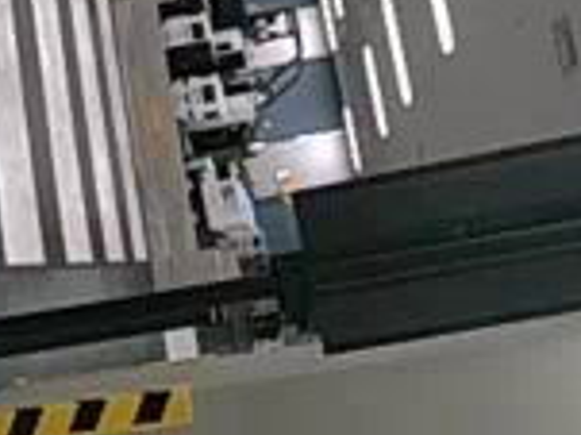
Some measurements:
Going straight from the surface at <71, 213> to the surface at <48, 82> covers 0.72 m.
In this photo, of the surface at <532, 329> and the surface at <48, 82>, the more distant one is the surface at <48, 82>.
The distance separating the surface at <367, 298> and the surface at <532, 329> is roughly 0.93 m.
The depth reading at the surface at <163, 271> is 6.84 m.
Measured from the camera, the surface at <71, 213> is 4.39 m away.
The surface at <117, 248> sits 5.46 m from the camera.
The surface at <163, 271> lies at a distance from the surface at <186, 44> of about 2.53 m.
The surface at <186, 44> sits 8.16 m from the camera.
